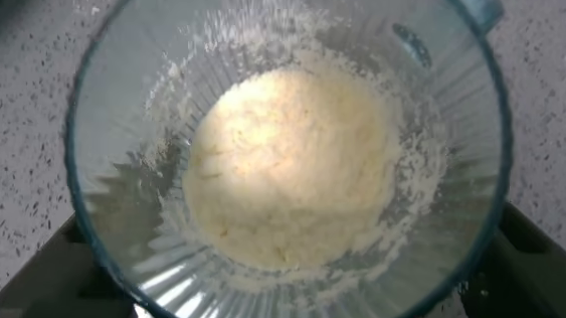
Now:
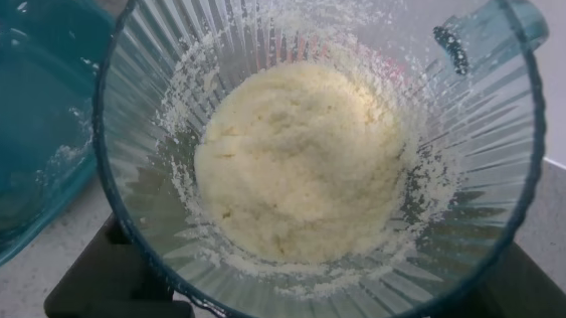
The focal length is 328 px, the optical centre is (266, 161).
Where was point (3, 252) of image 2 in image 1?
out of view
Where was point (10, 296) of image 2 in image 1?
out of view
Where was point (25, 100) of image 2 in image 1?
out of view
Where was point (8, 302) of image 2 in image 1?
out of view
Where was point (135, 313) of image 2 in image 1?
on the gripper
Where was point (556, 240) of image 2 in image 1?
out of view
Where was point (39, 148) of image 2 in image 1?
out of view
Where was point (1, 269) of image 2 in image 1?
out of view
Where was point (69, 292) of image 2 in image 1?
on the gripper
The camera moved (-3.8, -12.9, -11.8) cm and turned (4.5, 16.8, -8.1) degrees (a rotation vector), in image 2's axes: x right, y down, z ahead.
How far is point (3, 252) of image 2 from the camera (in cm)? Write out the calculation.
Match in image 1: out of view, so can't triangulate
Depth by eye: about 18.0 cm
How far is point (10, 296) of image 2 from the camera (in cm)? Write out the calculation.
Match in image 1: out of view, so can't triangulate
Depth by eye: about 24.1 cm
